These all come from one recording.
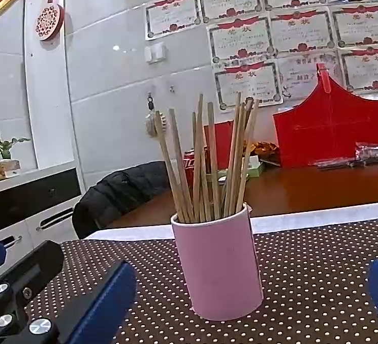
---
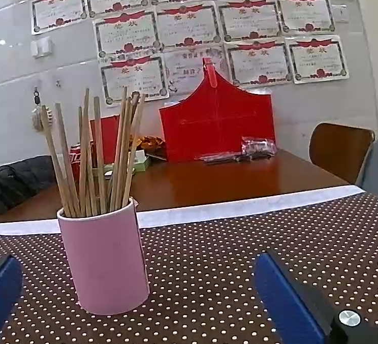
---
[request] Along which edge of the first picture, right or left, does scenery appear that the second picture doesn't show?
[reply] left
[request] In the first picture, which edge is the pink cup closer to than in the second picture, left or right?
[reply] right
